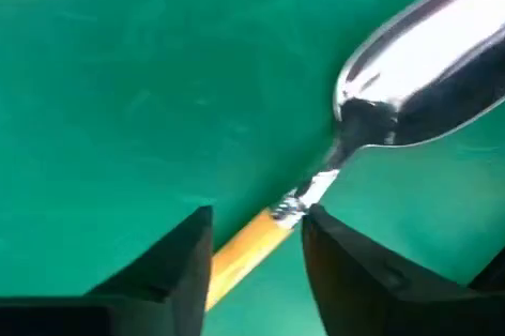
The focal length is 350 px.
delta to the spoon (gripper frame) (millimetres):
right 51, up 53, forward 3
